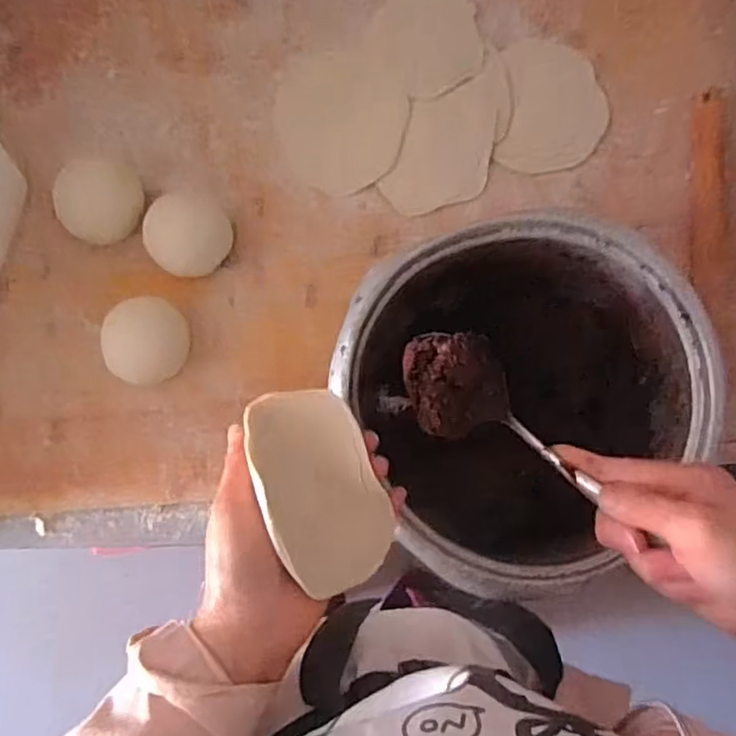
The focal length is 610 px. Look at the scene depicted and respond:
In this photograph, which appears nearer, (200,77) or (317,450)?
(317,450)

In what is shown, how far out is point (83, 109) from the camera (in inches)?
24.17

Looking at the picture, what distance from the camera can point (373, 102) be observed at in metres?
0.598

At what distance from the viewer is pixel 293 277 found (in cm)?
58.6

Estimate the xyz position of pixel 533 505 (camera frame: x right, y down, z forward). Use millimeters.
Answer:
(122, 103, 443)

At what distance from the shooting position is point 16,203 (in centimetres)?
57.9

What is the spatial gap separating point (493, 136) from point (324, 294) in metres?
0.221

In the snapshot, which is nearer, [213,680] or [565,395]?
[213,680]

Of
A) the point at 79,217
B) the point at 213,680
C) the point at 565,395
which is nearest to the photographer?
the point at 213,680

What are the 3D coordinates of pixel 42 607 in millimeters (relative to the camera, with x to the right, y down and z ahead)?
(-983, 731, 1847)

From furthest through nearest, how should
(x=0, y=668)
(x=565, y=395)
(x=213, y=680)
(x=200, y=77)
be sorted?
(x=0, y=668)
(x=200, y=77)
(x=565, y=395)
(x=213, y=680)

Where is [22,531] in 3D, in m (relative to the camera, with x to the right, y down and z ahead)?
(-0.318, 0.153, 0.567)

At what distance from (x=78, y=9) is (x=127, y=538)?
0.518 metres

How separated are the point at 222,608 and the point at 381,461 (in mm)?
121

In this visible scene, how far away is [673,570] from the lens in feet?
1.049

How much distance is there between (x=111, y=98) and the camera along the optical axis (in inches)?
24.37

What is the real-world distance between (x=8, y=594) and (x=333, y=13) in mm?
1890

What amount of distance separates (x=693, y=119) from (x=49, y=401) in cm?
67.0

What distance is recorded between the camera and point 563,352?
0.506 meters

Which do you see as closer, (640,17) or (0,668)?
(640,17)

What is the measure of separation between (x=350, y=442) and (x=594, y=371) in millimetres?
236

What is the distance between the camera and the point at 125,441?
22.48 inches

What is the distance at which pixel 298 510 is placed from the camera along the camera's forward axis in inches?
14.16
